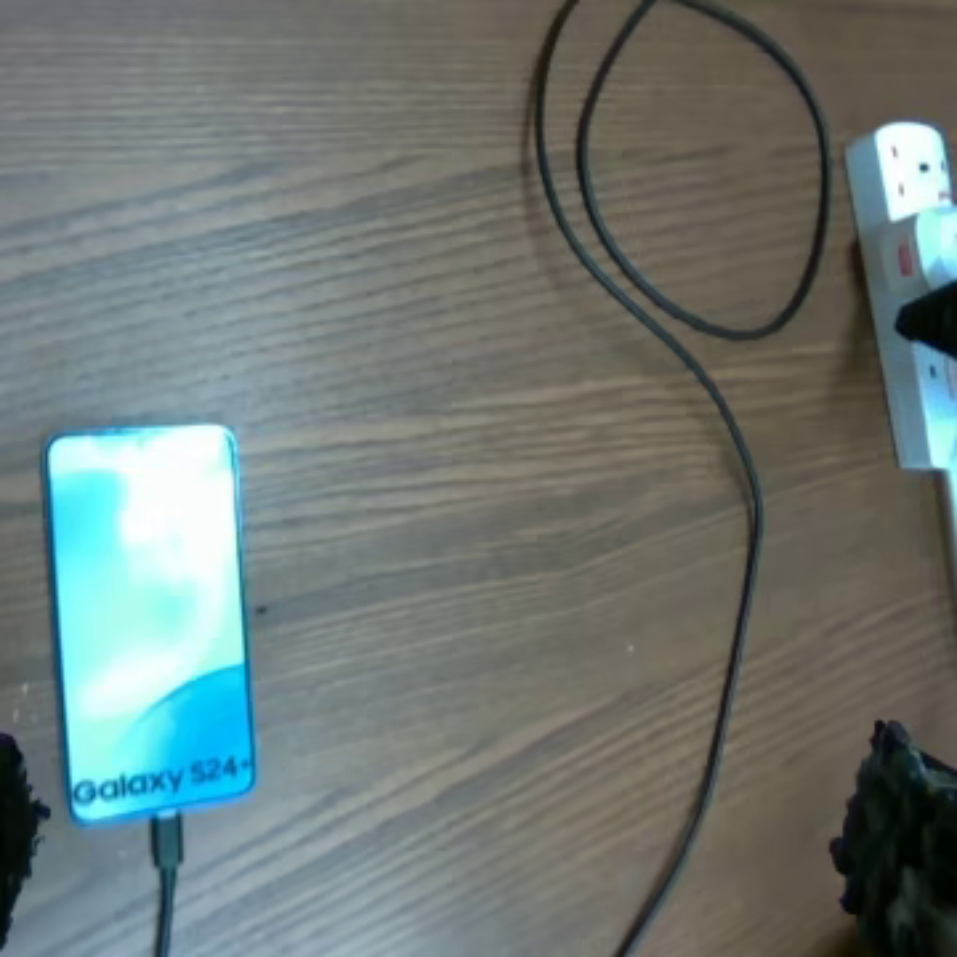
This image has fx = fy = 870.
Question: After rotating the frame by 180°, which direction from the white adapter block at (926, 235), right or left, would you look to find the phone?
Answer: right

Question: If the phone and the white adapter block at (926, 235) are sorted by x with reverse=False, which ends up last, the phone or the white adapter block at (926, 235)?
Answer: the white adapter block

